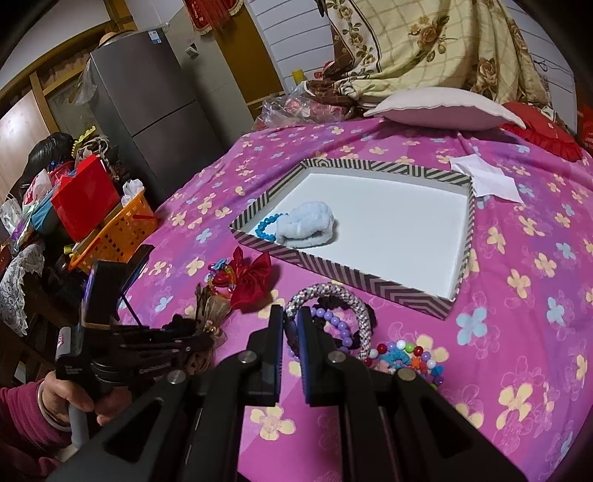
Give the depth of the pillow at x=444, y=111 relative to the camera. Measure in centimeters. 34.8 centimeters.
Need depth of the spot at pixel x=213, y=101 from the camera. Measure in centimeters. 145.9 centimeters.
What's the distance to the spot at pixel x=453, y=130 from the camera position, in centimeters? 41.1 centimeters.
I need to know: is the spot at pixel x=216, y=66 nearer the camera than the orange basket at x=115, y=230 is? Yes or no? No.
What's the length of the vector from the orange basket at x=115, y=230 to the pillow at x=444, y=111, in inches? 34.5 inches.
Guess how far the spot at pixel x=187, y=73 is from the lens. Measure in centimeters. 129.3 centimeters.
